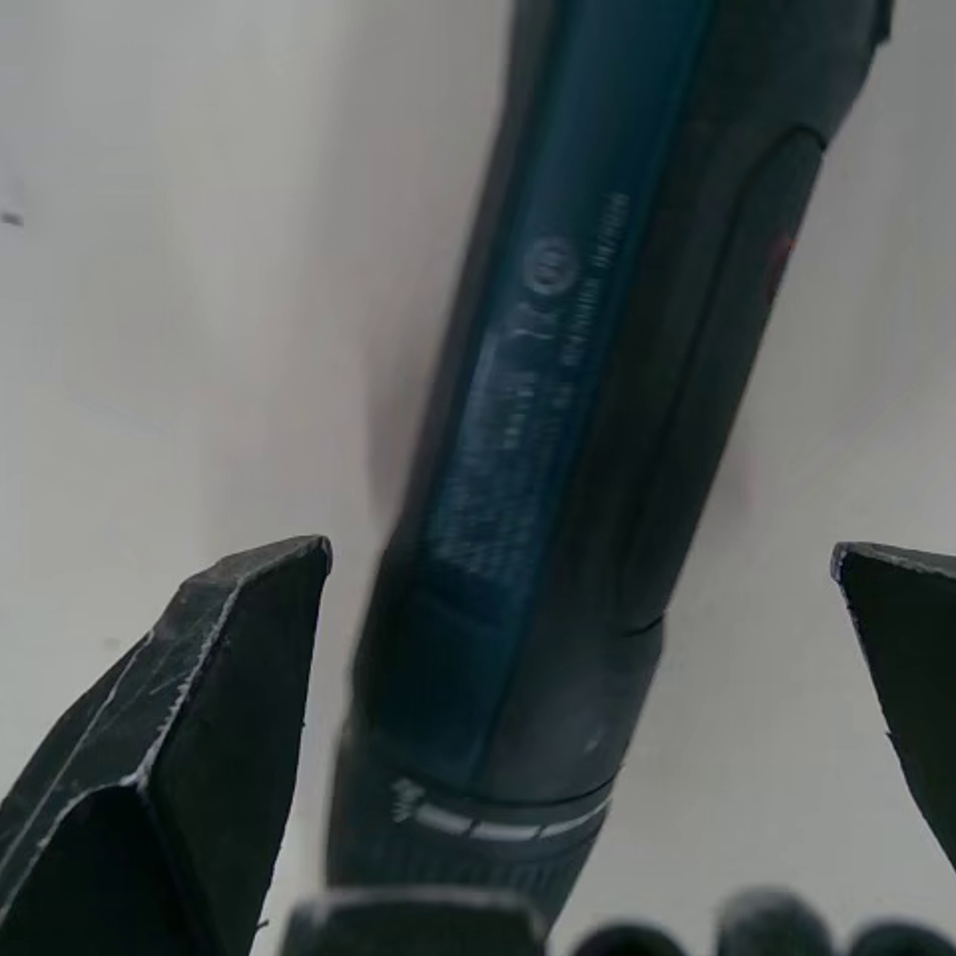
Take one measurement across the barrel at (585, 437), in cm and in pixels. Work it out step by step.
Real span ≈ 3.3 cm
Edges: (428, 399), (718, 470)
Apparent span = √((718 - 428)² + (470 - 399)²) = 299 px
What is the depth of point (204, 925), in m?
0.062
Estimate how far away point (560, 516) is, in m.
0.081
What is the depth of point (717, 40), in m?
0.070
